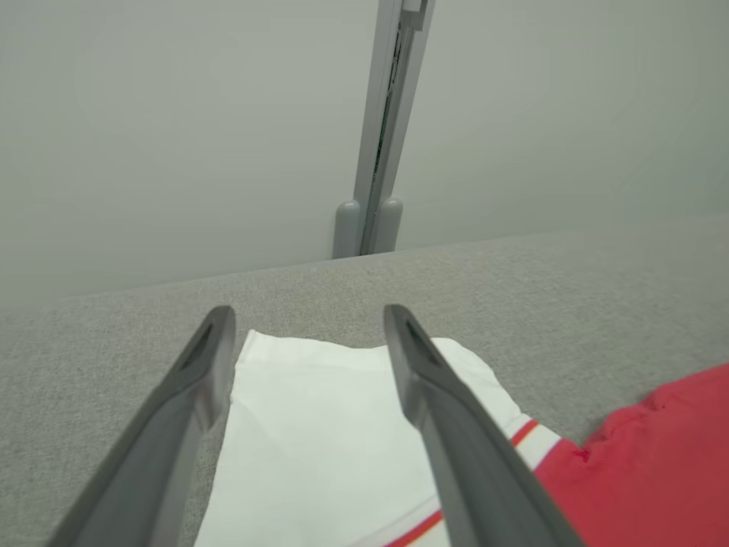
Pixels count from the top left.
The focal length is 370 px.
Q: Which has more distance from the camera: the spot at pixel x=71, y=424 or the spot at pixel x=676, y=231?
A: spot at pixel x=676, y=231
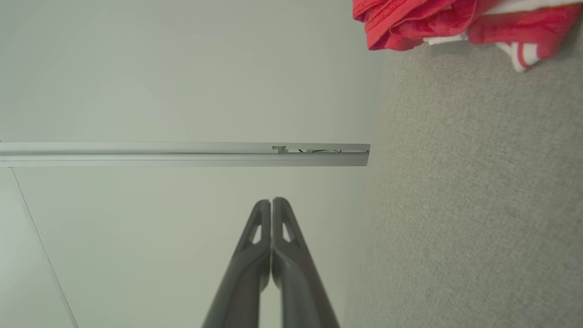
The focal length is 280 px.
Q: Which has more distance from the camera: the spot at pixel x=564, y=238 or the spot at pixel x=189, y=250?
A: spot at pixel x=189, y=250
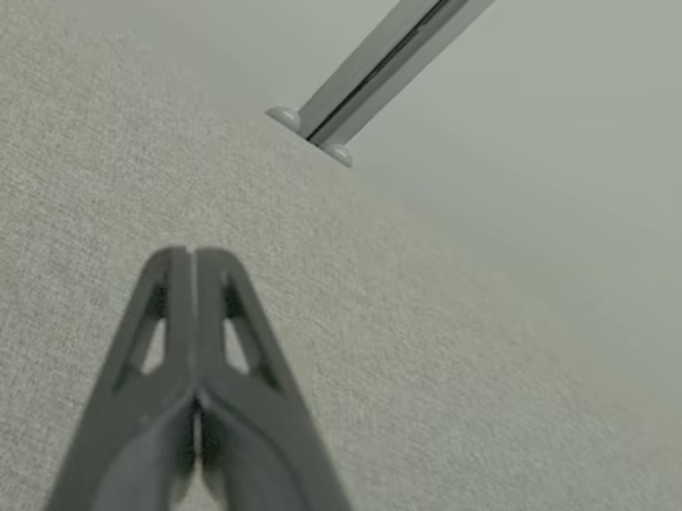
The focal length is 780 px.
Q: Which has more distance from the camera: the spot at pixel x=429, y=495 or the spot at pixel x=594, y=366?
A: spot at pixel x=594, y=366
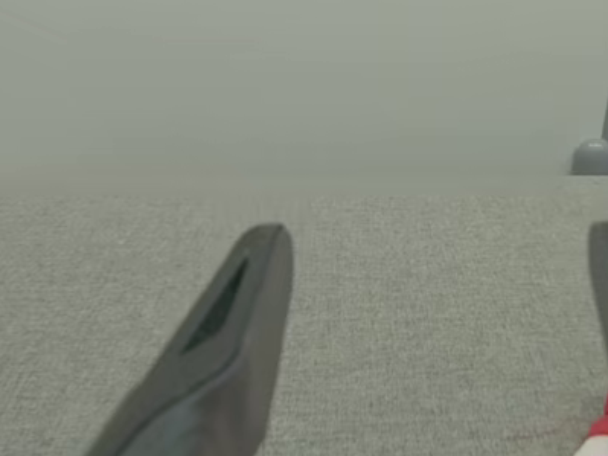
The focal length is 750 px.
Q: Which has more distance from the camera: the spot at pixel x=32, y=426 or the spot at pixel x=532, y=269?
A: spot at pixel x=532, y=269
